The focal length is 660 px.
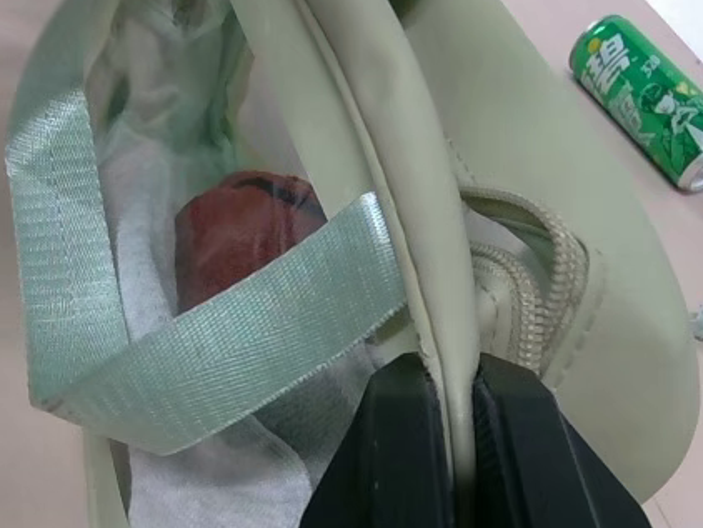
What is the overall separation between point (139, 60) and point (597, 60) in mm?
407

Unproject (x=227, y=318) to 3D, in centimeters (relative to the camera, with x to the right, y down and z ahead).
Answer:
(-1.9, 0.9, 10.4)

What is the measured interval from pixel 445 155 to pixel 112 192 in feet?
0.36

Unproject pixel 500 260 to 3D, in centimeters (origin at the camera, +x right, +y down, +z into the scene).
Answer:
(2.4, -0.1, 10.7)

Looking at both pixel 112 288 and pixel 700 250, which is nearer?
pixel 112 288

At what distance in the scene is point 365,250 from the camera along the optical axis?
0.316 feet

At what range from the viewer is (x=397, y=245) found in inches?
3.74

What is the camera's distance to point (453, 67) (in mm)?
134

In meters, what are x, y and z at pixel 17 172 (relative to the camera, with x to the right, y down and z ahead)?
(-0.080, -0.022, 0.163)

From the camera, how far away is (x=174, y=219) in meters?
0.19

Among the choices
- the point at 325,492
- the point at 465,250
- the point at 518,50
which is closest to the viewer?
the point at 325,492

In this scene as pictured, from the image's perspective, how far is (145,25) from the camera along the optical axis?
17.9 cm

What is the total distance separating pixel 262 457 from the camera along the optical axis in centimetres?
13.7

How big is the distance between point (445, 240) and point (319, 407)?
0.173 ft

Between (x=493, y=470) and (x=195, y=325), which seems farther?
(x=195, y=325)

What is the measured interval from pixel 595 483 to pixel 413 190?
0.05 metres

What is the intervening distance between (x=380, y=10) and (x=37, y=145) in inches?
3.93

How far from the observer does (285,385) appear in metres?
0.11

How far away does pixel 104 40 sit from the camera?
0.18m

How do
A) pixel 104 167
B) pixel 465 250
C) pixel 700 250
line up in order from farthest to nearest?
1. pixel 700 250
2. pixel 104 167
3. pixel 465 250

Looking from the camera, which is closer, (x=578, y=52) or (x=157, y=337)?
(x=157, y=337)

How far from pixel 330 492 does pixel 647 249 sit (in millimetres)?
79

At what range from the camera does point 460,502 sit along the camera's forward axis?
7.9 centimetres
